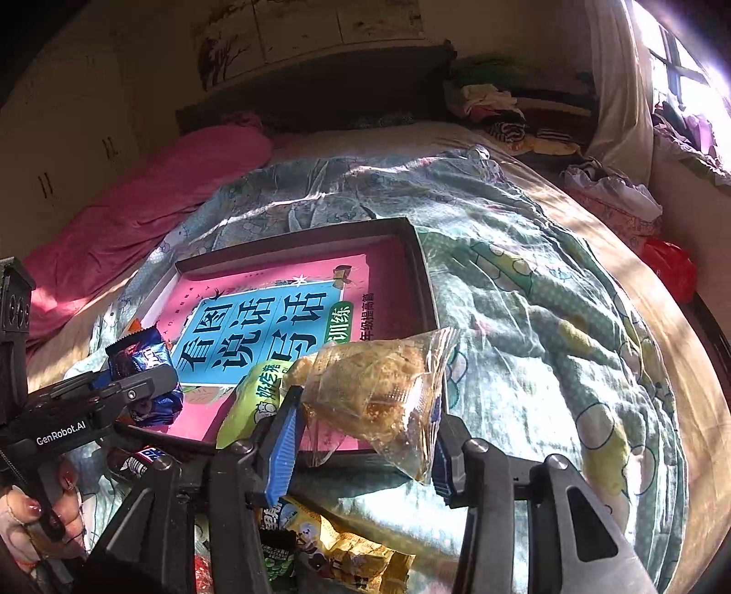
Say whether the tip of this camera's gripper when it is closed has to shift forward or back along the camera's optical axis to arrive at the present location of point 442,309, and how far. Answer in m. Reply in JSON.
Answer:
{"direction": "forward", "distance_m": 0.082}

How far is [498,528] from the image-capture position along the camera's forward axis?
4.2cm

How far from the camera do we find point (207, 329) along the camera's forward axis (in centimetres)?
24.3

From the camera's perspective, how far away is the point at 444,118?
142.3 cm

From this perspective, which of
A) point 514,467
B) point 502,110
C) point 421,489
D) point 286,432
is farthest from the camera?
point 502,110

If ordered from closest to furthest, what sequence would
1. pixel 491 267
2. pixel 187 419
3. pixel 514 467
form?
pixel 514 467 → pixel 187 419 → pixel 491 267

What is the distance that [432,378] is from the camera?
10.1 centimetres

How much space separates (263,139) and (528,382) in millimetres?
1166

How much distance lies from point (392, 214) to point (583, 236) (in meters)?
0.27

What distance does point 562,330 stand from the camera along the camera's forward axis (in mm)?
173

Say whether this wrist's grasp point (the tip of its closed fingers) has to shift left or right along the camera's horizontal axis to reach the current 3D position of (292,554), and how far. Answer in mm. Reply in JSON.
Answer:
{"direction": "left", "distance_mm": 34}

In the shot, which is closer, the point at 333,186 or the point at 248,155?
the point at 333,186

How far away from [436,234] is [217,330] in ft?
0.78

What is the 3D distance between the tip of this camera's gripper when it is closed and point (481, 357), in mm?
93

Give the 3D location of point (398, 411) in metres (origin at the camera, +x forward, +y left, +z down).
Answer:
(0.091, -0.012, 0.031)

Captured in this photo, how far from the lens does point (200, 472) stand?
64mm

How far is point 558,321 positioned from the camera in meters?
0.18

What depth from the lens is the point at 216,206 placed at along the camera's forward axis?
54.4 centimetres

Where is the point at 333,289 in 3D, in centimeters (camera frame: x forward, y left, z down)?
(25.0, 2.6, -2.7)

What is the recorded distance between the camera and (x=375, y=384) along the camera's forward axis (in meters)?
0.10

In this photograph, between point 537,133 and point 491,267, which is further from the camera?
point 537,133

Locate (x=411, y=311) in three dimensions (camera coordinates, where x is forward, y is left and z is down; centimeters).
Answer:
(20.9, -3.7, -0.6)

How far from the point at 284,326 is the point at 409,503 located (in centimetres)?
16.4

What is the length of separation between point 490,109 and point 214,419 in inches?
65.45

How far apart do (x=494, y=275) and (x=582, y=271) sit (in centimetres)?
10.2

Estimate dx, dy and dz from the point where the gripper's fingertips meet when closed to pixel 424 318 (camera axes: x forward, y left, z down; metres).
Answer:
(0.063, -0.042, -0.037)

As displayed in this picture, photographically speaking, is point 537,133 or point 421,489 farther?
point 537,133
